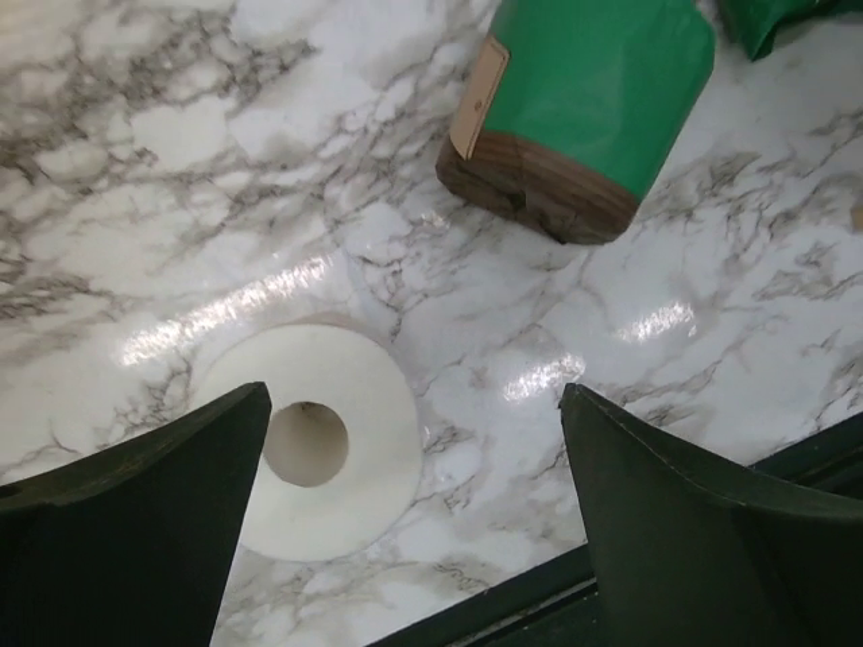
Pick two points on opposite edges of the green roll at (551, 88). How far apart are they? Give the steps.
True size ≈ 11.1 cm
Edge pixels: (478, 56), (674, 142)
Size in the image = √((674 - 478)² + (142 - 56)²) = 214 px
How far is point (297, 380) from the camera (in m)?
0.231
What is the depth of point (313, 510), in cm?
23.6
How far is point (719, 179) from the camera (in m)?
0.366
